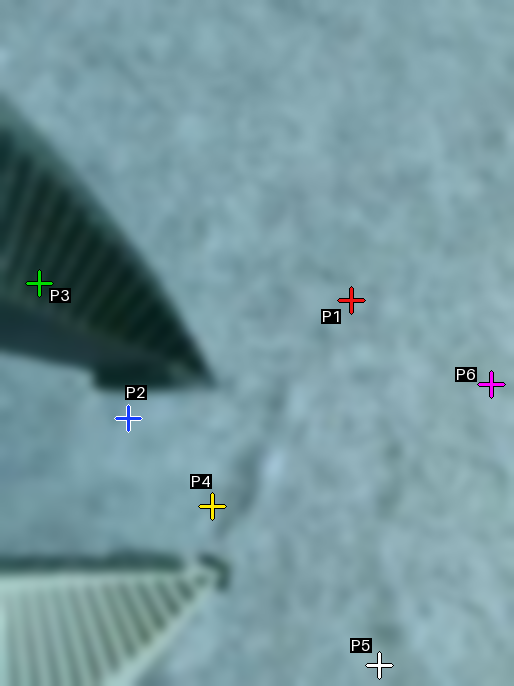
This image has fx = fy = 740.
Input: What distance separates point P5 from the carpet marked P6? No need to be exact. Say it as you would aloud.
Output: Seven centimetres
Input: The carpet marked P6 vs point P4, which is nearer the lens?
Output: Point P4
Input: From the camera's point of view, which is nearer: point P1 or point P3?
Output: Point P3
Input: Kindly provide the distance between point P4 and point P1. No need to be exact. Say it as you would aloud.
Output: Six centimetres
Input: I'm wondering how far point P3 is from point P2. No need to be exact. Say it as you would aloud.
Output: Seven centimetres
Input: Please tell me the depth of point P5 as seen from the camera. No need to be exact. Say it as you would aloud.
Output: Fourteen centimetres
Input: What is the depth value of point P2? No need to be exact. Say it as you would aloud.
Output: Sixteen centimetres
